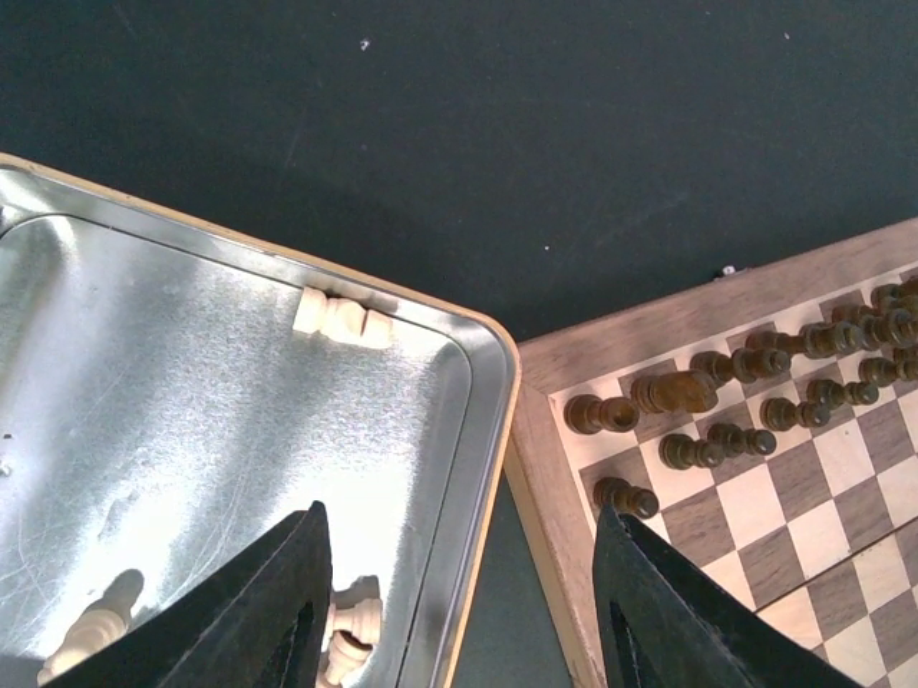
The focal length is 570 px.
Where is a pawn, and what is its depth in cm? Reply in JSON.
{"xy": [626, 498], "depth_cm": 22.2}
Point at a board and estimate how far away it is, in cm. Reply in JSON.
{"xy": [805, 531], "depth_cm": 25.9}
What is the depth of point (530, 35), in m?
0.27
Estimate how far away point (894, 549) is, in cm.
27.4
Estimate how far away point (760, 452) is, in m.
0.23
